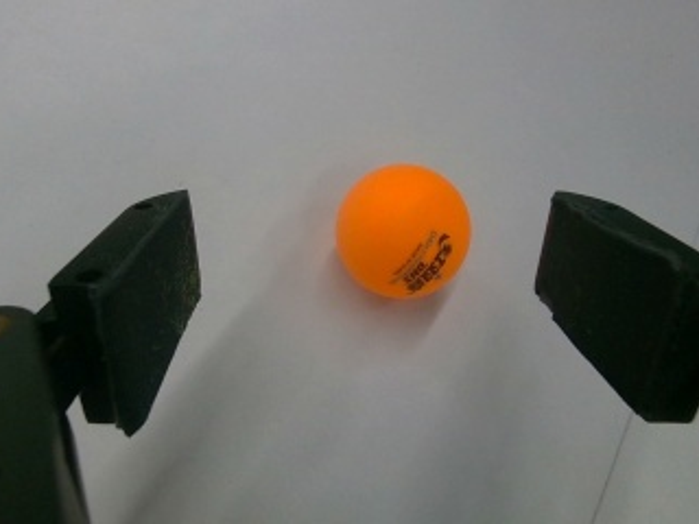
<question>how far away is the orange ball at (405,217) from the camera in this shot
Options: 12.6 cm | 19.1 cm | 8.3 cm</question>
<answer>12.6 cm</answer>
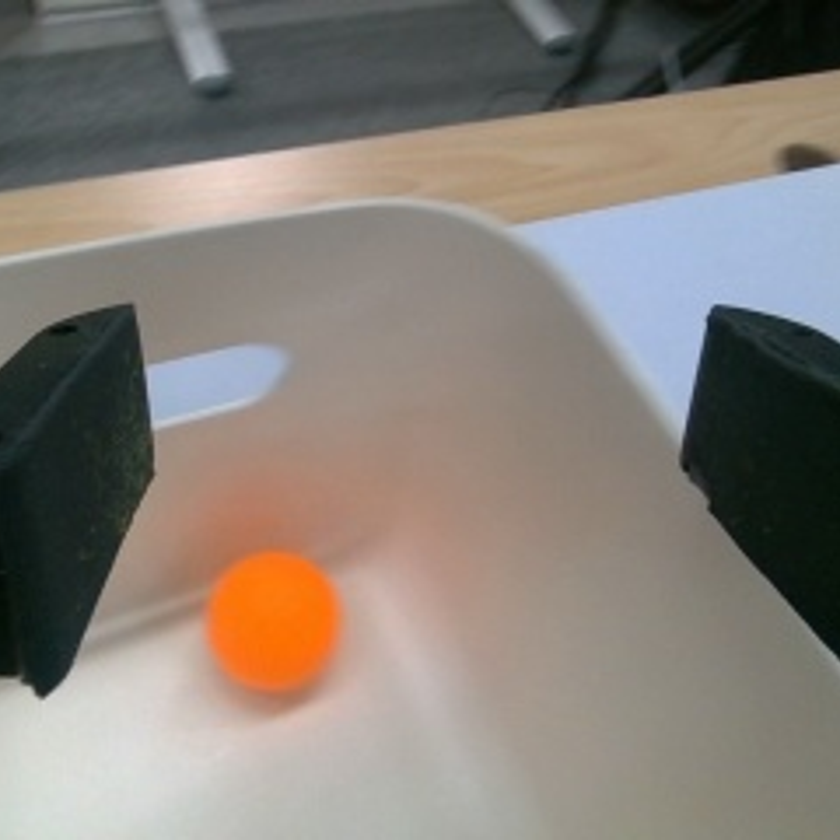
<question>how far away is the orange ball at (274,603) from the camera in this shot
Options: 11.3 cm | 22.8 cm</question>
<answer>22.8 cm</answer>
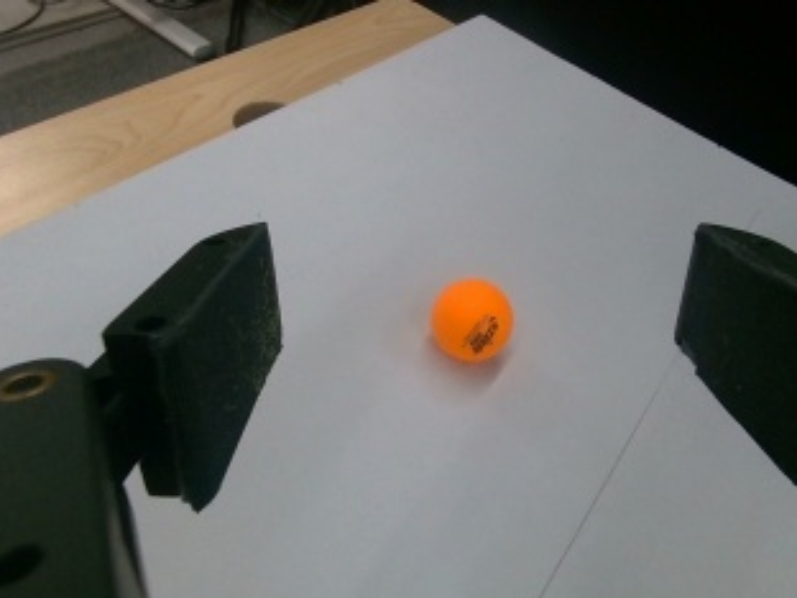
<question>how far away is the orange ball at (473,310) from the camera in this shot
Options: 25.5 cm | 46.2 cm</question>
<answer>25.5 cm</answer>
